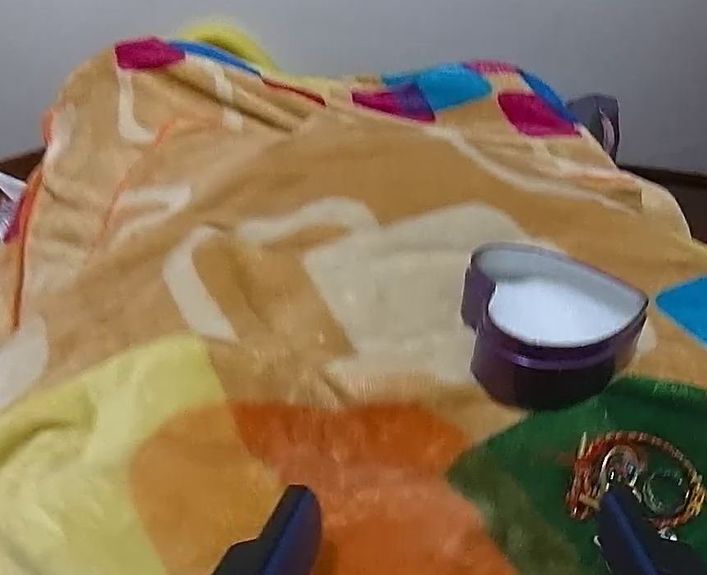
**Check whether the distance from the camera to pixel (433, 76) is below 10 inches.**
no

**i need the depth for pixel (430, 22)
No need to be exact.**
Maybe 52 inches.

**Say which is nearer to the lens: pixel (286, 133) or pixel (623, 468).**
Pixel (623, 468), by the look of it.

